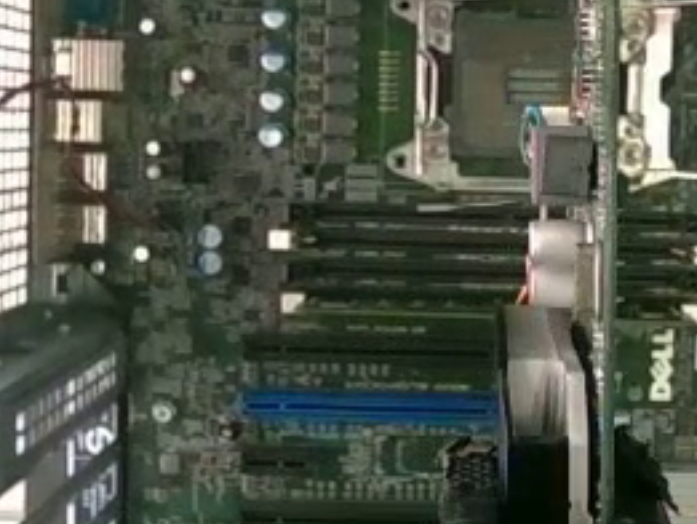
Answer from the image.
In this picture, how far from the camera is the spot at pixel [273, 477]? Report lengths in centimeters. 39.6 centimeters
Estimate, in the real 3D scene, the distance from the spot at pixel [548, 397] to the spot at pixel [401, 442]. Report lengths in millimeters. 252 millimeters
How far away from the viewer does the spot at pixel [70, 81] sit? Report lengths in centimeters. 35.6 centimeters
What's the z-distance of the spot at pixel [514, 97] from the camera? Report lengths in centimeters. 36.7 centimeters
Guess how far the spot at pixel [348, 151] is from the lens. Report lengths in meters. 0.373 meters
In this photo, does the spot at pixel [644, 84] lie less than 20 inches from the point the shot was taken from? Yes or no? Yes
